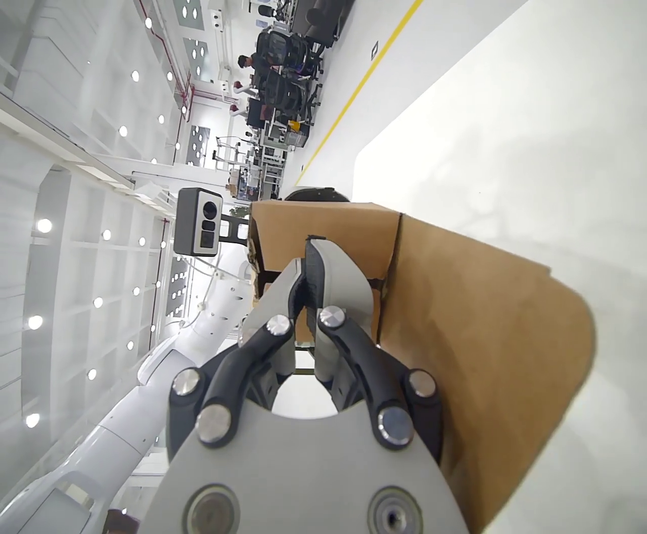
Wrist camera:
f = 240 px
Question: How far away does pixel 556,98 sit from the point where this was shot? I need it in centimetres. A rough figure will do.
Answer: Approximately 20cm

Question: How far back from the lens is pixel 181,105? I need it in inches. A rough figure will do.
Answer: Approximately 233in

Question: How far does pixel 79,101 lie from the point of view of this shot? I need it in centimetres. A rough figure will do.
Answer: Approximately 313cm

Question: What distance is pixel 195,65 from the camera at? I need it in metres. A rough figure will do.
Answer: Approximately 5.83m

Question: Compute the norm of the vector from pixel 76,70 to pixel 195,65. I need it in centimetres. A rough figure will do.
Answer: Approximately 368cm

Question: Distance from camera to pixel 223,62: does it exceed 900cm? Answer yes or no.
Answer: No

